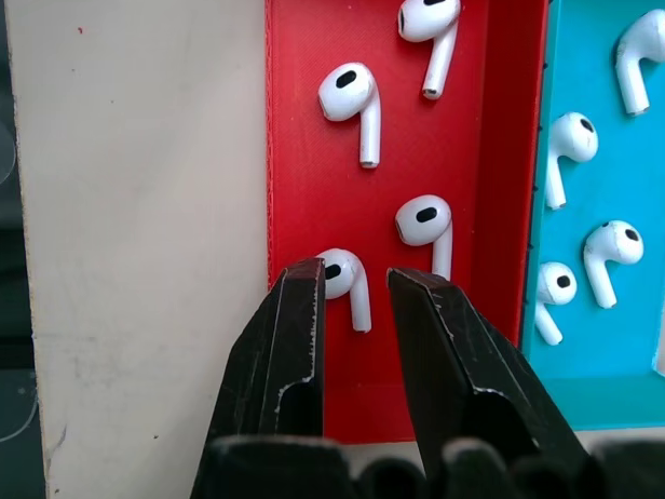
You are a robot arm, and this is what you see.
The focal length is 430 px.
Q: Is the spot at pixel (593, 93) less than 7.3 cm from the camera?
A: nope
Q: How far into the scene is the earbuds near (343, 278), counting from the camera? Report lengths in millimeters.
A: ~134 mm
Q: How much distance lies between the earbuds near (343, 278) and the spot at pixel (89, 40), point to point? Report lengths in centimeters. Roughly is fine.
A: ~11 cm
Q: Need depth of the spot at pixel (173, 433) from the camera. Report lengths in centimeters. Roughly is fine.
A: ~14 cm
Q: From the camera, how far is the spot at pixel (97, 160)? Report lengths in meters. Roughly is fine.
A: ~0.13 m
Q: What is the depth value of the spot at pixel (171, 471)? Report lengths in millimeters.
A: ~146 mm
